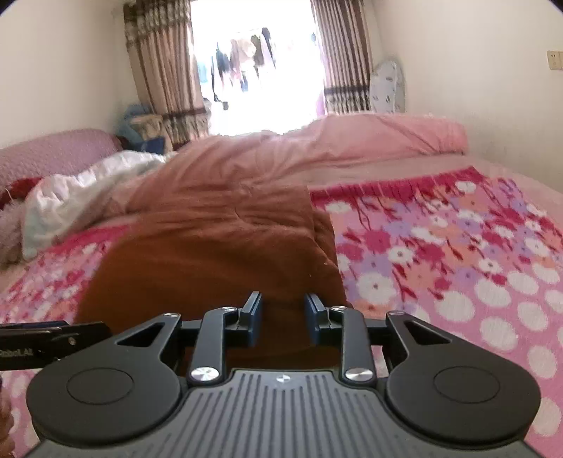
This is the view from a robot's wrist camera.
At what distance from the camera does point 498,155 appear?
Answer: roughly 1.11 meters
Point 163,24 to point 133,213, how far?
Answer: roughly 2.51 meters
Between point 133,213 and point 163,24, which is further from where the shot was taken?
Answer: point 163,24
How far is point 498,155 located from point 452,69?
Answer: roughly 0.71 meters
What is the distance between the camera and point 377,94?
Answer: roughly 2.21 meters
